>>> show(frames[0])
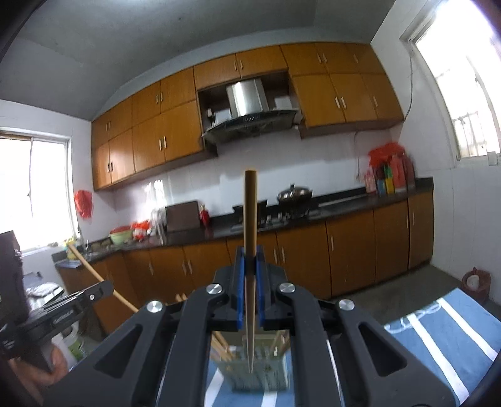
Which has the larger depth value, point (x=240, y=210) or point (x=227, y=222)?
point (x=227, y=222)
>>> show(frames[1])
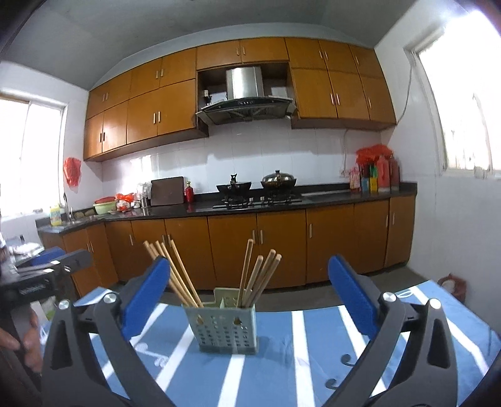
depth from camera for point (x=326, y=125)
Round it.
1.8 meters
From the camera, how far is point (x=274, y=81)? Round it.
1.8 meters
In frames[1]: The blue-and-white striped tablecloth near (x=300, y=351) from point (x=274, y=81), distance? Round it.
2.3 meters
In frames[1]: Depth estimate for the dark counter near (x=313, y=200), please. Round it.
1.5 meters
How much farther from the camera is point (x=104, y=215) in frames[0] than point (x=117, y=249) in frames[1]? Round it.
0.4 meters
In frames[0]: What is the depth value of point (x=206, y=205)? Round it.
2.0 meters
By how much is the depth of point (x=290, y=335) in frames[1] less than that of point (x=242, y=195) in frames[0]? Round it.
1.6 meters
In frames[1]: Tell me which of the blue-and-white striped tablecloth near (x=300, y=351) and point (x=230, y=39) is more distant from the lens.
point (x=230, y=39)
